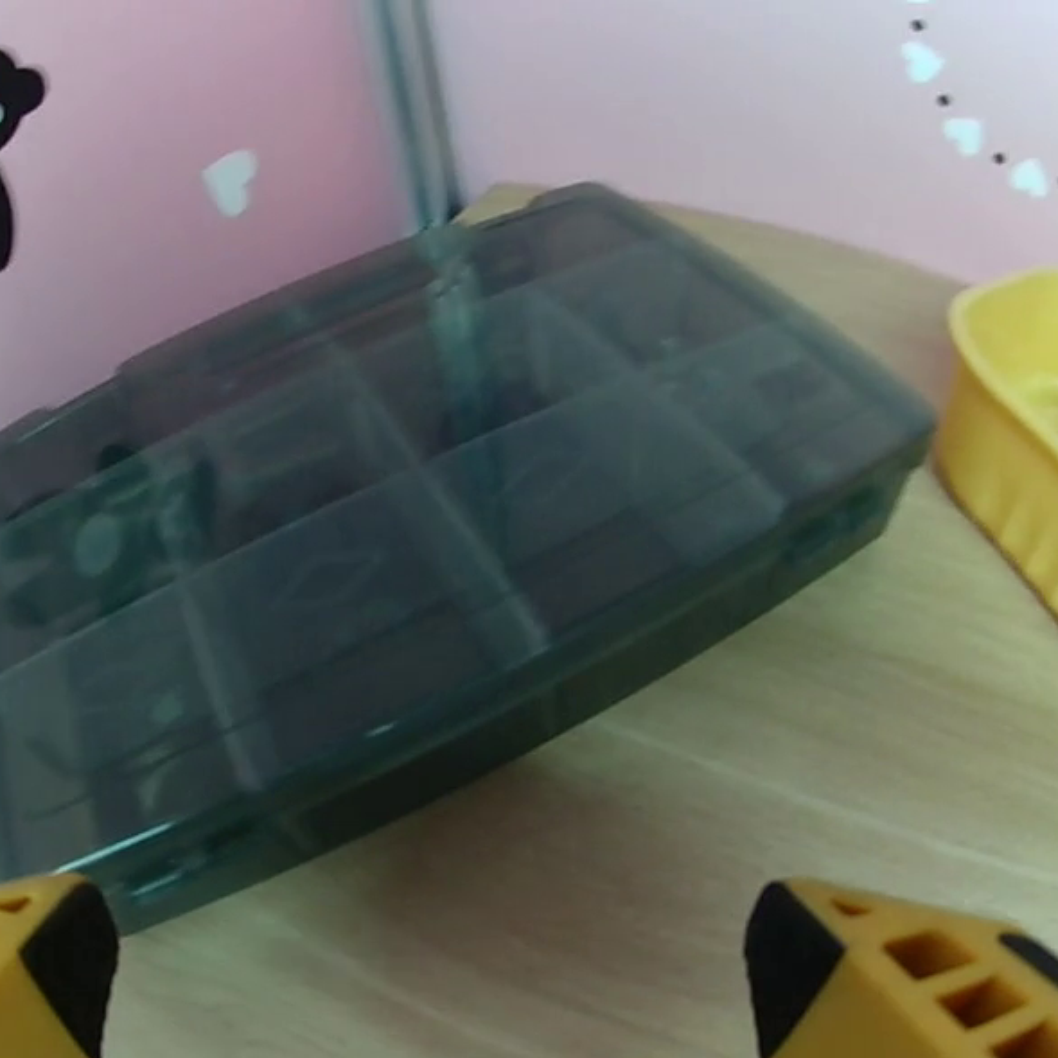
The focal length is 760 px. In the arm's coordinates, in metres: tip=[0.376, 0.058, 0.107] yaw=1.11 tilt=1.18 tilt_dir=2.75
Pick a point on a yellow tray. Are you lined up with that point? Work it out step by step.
Yellow tray: at (1013, 471)
Spot straight below the gripper: (495, 1005)
Error right in the image ≈ 0.189 m
Error up in the image ≈ 0.123 m
Image right, in the arm's axes = (cos(yaw), sin(yaw)) = (cos(1.11), sin(1.11)) = (0.445, 0.896)
Image up, in the arm's axes = (-sin(yaw), cos(yaw)) = (-0.896, 0.445)
Move = error right × image right + error up × image up = 0.189 × (0.445, 0.896) + 0.123 × (-0.896, 0.445) = (-0.026, 0.224) m
Target = tip + move = (0.376, 0.058) + (-0.026, 0.224) = (0.350, 0.282) m
Length of the move = √((-0.026)² + 0.224²) = 0.226 m
Lined up (within 0.02 m)? 0.226 ≥ 0.02, so no
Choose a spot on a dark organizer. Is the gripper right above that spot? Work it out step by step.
Dark organizer: at (406, 514)
Spot straight below the gripper: (495, 1005)
Error right in the image ≈ -0.012 m
Error up in the image ≈ 0.115 m
Image right, in the arm's axes = (cos(yaw), sin(yaw)) = (cos(1.11), sin(1.11)) = (0.445, 0.896)
Image up, in the arm's axes = (-sin(yaw), cos(yaw)) = (-0.896, 0.445)
Move = error right × image right + error up × image up = -0.012 × (0.445, 0.896) + 0.115 × (-0.896, 0.445) = (-0.108, 0.040) m
Target = tip + move = (0.376, 0.058) + (-0.108, 0.040) = (0.268, 0.098) m
Length of the move = √((-0.108)² + 0.040²) = 0.115 m
Lined up (within 0.02 m)? 0.115 ≥ 0.02, so no
